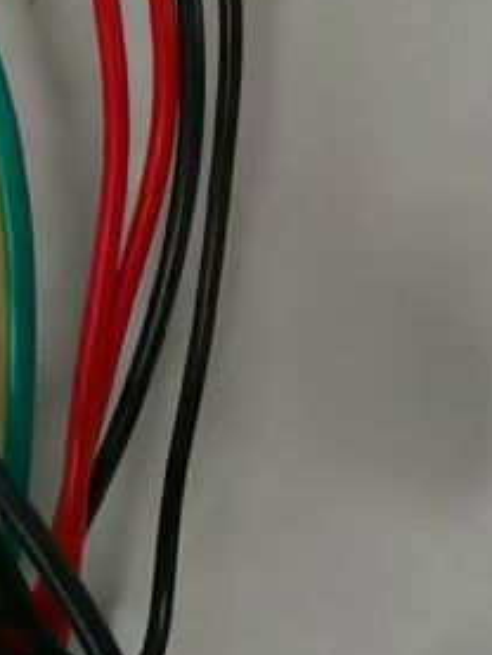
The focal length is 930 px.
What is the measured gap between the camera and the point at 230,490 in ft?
0.340

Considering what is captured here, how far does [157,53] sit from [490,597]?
0.250 ft

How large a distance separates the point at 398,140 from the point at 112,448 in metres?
0.043

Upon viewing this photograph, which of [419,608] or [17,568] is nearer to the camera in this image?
[17,568]

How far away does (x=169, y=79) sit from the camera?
0.087m

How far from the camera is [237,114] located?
3.57 inches

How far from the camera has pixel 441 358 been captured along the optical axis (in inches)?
4.13

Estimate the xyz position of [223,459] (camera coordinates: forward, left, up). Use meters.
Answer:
(0.102, 0.003, -0.014)

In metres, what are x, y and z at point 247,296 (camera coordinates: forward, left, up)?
(0.097, 0.000, 0.003)

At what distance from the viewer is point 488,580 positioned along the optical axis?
0.382 ft

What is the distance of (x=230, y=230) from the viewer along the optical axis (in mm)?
94

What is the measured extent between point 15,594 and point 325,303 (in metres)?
0.042

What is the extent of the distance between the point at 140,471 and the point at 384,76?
49 mm

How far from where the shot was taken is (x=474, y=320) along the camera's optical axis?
0.105 m

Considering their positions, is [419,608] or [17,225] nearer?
[17,225]

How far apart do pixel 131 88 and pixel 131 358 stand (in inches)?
1.10

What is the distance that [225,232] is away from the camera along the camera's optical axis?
94mm

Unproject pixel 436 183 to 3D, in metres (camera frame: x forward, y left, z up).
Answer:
(0.098, -0.020, 0.015)

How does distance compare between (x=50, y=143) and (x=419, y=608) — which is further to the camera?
(x=419, y=608)

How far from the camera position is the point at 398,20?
9.1 cm
